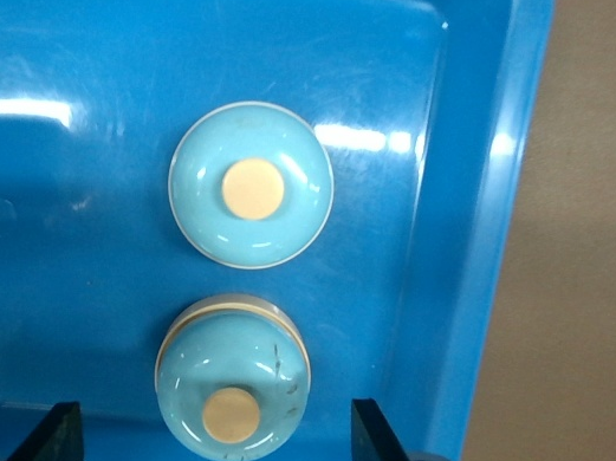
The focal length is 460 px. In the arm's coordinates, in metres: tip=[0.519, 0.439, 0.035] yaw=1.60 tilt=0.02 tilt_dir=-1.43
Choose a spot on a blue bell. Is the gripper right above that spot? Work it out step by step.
Blue bell: at (233, 395)
Where the gripper would land: (216, 408)
Offset right in the picture ~ 0.007 m
Offset up in the picture ~ 0.008 m
Picture right, in the arm's axes = (cos(yaw), sin(yaw)) = (cos(1.60), sin(1.60)) = (-0.029, 1.000)
Picture up, in the arm's axes = (-sin(yaw), cos(yaw)) = (-1.000, -0.029)
Move = offset right * picture right + offset up * picture up = 0.007 * (-0.029, 1.000) + 0.008 * (-1.000, -0.029) = (-0.008, 0.007) m
Target = tip + move = (0.519, 0.439) + (-0.008, 0.007) = (0.511, 0.446) m
Length of the move = sqrt((-0.008)**2 + 0.007**2) = 0.011 m
Lined up (within 0.02 m)? 0.011 < 0.02, so yes
